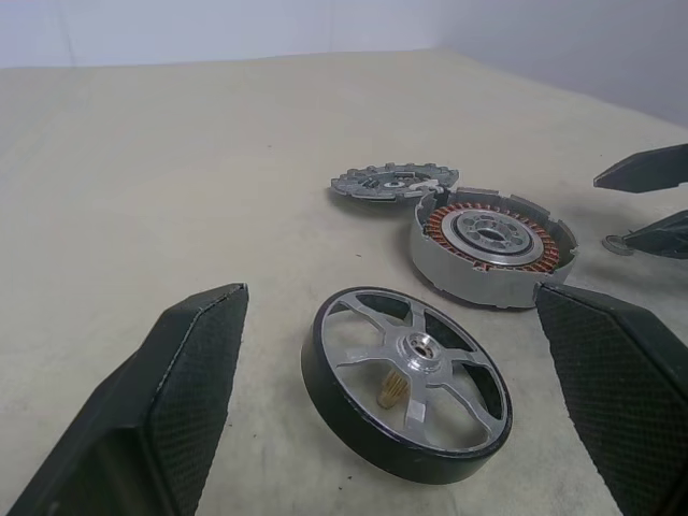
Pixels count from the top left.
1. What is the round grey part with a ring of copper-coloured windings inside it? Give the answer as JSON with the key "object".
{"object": "motor stator in a grey housing"}
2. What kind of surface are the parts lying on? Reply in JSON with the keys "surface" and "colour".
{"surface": "smooth, flat tabletop", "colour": "beige"}
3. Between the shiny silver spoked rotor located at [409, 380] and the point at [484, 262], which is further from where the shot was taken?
Between the shiny silver spoked rotor located at [409, 380] and the point at [484, 262], the one that lies farther from the camera is the point at [484, 262].
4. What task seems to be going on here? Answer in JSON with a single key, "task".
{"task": "picking up the parts of an electric motor, probably to assemble it or take it apart"}
